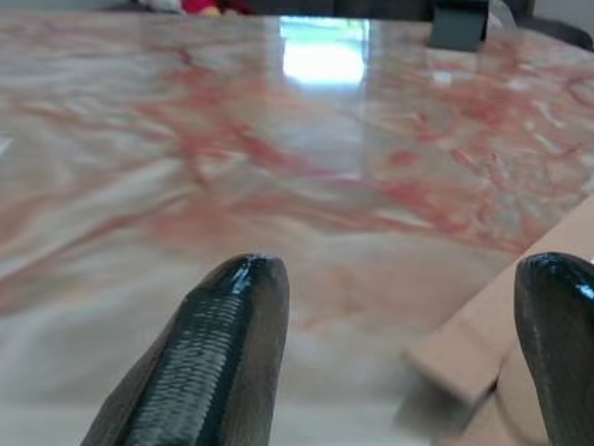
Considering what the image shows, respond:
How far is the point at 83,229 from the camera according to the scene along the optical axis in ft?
0.904

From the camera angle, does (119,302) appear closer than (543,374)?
No

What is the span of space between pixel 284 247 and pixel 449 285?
75 mm

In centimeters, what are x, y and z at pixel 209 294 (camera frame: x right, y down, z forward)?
(-1.2, 1.0, 7.8)

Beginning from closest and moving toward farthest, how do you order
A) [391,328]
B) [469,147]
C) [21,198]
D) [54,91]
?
[391,328] → [21,198] → [469,147] → [54,91]

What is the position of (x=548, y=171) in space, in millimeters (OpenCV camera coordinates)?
(155, -32, 342)

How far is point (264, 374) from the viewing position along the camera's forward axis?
0.266 ft

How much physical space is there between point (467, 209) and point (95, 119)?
26.2cm

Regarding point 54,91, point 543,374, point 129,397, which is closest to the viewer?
point 129,397

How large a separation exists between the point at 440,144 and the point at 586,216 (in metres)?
0.127

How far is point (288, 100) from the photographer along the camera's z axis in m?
0.462

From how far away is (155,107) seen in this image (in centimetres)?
43.7

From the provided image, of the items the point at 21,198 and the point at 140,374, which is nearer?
the point at 140,374

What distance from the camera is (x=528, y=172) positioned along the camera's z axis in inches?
13.37

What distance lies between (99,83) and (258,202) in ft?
0.870

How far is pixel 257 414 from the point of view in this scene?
7.6 centimetres

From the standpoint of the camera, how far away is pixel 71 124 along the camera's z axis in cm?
40.1

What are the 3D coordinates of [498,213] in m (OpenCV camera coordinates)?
(0.105, -0.005, 0.290)

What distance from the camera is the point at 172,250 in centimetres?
25.9

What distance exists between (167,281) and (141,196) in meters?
0.081

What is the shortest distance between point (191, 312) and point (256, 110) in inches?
14.74

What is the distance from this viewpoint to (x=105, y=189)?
312 millimetres
